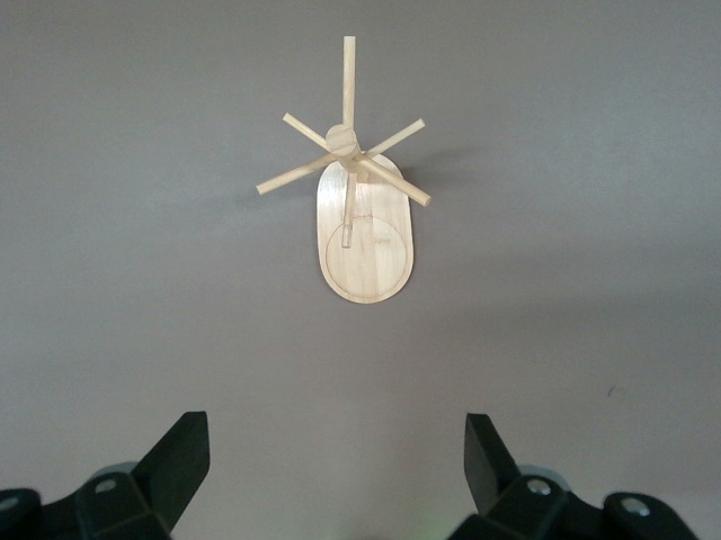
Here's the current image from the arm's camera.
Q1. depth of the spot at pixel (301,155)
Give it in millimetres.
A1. Roughly 630 mm.

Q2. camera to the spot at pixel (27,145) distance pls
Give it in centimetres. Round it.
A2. Roughly 64 cm.

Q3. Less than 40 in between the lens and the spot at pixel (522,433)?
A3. Yep.

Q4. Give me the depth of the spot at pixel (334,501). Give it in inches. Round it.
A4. Roughly 27 in.

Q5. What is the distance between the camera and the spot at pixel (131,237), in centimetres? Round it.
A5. Roughly 65 cm.

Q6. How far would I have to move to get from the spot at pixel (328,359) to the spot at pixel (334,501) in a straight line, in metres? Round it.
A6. Roughly 0.23 m.

